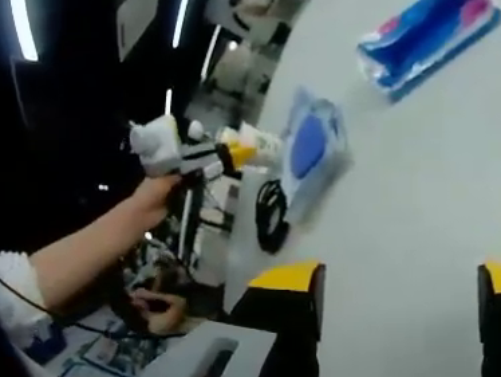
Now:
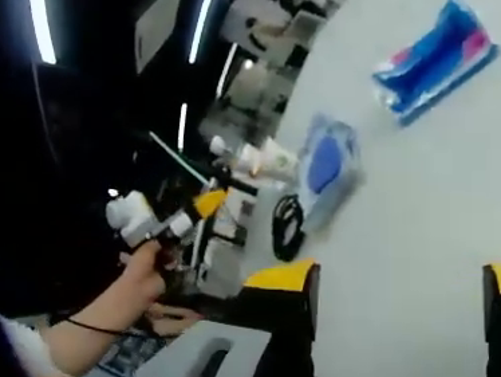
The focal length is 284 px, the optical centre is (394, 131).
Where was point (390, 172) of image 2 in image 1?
[379, 153]
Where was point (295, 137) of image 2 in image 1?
[277, 117]
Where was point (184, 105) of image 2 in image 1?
[169, 90]
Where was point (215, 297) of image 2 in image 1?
[206, 285]
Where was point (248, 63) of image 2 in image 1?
[232, 45]
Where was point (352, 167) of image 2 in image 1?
[338, 148]
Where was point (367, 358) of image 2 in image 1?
[362, 363]
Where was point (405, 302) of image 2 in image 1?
[401, 303]
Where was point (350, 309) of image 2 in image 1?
[340, 307]
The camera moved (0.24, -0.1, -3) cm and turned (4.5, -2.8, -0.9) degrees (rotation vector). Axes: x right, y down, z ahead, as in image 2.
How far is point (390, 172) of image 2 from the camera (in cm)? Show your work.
Match in image 1: (379, 153)
Lens distortion: small
With the camera's turn undone = (379, 153) rotated by (-4.5, 2.8, 0.9) degrees = (392, 175)
Parallax in y = 175 − 172 = 3 px, too small to triangulate
Estimated depth ≈ 26.9 cm
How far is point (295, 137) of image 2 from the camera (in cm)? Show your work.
Match in image 1: (277, 117)
Lens distortion: too large to triangulate
Estimated depth ≈ 66.3 cm
